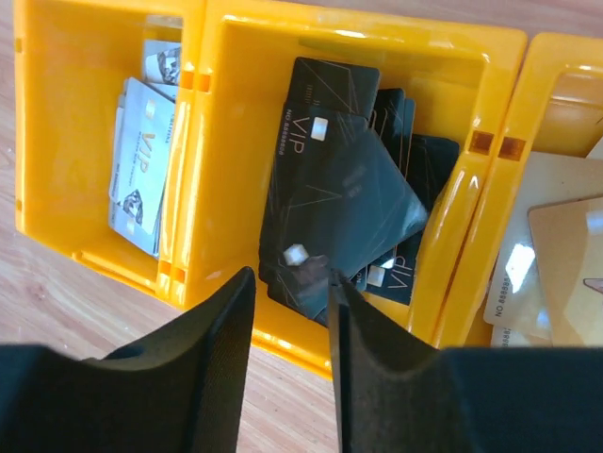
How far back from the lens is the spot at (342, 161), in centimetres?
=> 20.5cm
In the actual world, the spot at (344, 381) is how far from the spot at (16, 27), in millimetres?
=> 238mm
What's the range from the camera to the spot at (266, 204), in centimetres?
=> 23.0cm
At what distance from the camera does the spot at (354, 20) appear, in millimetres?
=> 139mm
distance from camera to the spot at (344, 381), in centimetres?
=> 10.7cm
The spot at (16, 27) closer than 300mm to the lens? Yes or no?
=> yes
